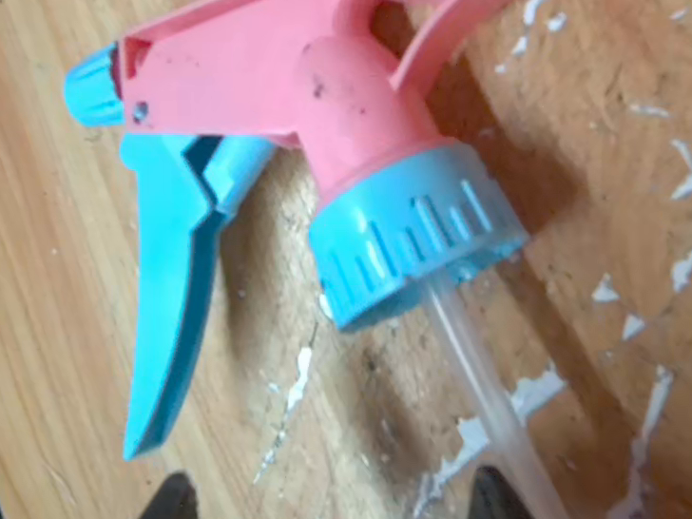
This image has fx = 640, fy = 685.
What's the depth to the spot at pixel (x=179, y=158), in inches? 4.6 in
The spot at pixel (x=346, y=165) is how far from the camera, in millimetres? 98 mm
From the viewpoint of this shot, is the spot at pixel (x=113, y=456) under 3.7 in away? no
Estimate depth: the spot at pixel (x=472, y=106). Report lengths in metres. 0.110 m
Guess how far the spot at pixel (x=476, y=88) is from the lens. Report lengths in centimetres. 10.9 cm
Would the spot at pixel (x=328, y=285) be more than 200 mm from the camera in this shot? no
